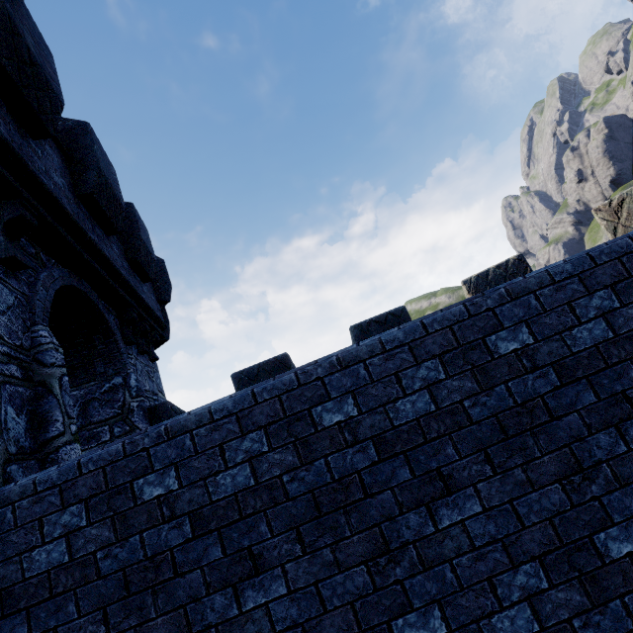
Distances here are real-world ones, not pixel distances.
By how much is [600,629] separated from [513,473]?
1024 mm

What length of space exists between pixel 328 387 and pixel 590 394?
2.00 metres

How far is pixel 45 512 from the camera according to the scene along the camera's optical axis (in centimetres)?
249

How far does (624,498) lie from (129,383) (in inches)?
307

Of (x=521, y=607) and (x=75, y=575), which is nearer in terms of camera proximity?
(x=521, y=607)

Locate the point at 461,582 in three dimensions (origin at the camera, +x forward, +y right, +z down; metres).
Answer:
(2.19, 1.00, 1.84)

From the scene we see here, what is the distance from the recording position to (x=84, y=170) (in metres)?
6.05

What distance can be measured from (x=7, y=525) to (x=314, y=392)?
2623mm

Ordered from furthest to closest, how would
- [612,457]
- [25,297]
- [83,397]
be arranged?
[83,397] > [25,297] > [612,457]

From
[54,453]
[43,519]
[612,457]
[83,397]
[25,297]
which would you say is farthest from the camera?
[83,397]

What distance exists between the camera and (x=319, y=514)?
235 centimetres

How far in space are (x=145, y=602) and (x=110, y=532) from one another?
1.83ft

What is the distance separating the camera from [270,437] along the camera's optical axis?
2.50 meters

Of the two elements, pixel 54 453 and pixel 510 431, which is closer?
pixel 510 431

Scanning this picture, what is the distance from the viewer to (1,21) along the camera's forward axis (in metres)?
3.79

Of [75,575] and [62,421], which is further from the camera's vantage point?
[62,421]

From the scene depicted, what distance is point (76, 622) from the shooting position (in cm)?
230

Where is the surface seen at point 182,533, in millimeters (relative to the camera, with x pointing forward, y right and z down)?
(2387, -1011, 1637)

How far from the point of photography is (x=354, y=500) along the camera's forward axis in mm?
2355

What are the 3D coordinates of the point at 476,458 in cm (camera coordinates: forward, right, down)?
(237, 119, 106)

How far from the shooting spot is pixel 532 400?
243cm

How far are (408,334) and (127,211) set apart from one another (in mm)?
8983

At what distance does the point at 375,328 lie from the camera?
23.1 ft
